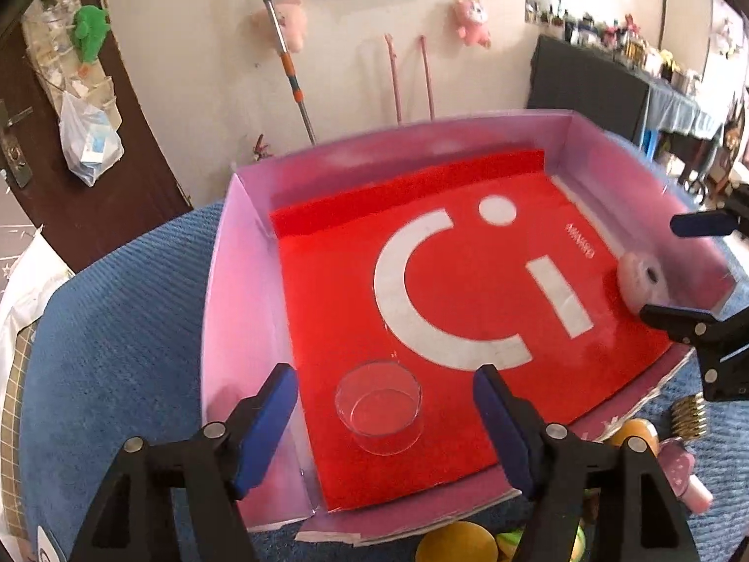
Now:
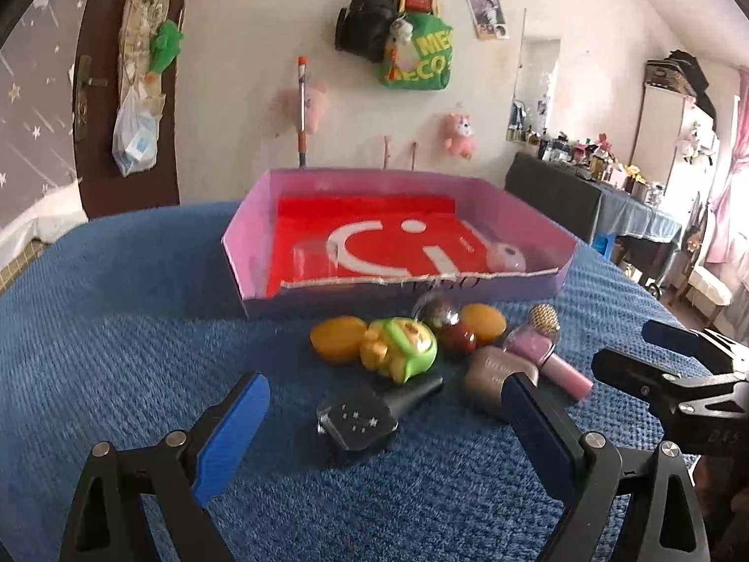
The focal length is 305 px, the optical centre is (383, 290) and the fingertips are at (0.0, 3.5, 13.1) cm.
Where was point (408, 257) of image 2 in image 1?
[512, 302]
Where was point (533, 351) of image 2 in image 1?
[676, 486]
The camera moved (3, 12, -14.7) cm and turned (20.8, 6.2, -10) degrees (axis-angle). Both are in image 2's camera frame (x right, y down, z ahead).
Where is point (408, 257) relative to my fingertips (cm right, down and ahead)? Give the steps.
Same point in image 1: (512, 302)
Lens distortion: small
Without the rotation = (512, 302) rotated by (-20.8, -6.2, 10) degrees = (471, 438)
Parallax in y = 438 − 257 = 181 px
Pixels from centre = 438 − 290 = 148 px
Depth = (focal length × move down − pixels from centre × move ahead) / parallax = (305 × 12 − 148 × (-14.7)) / 181 = (3660 − (-2175.6)) / 181 = 5835.6 / 181 = 32.2 cm
Right of the camera = (x − centre x) × depth / focal length = (408 − 383) × 32.2 / 305 = 2.6 cm
Down from the camera = (y − centre y) × depth / focal length = (257 − 290) × 32.2 / 305 = -3.5 cm
From the fingertips = (right, down, depth) − fingertips = (2.6, -3.5, 32.2) − (0.0, 3.5, 13.1) = (2.6, -7.0, 19.1) cm
Between the fingers? no
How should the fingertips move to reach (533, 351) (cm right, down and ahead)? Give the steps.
Same point in image 1: (676, 486)
Lens distortion: too large to triangulate
Depth by eye ≈ 19.4 cm
Right of the camera ≈ 10.6 cm
Down from the camera ≈ 4.3 cm
From the fingertips = (right, down, depth) − fingertips = (10.6, 4.3, 19.4) − (0.0, 3.5, 13.1) = (10.6, 0.8, 6.3) cm
Between the fingers? no
